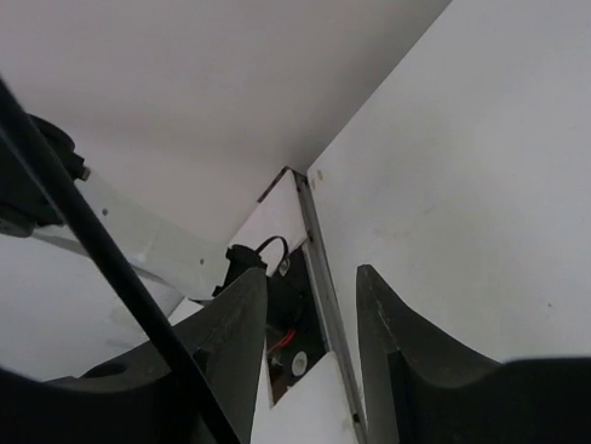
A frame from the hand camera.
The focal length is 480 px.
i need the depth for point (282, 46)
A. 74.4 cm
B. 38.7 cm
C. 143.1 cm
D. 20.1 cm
A
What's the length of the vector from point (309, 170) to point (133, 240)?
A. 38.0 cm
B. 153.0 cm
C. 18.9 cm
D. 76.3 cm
A
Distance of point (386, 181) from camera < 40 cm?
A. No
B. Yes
A
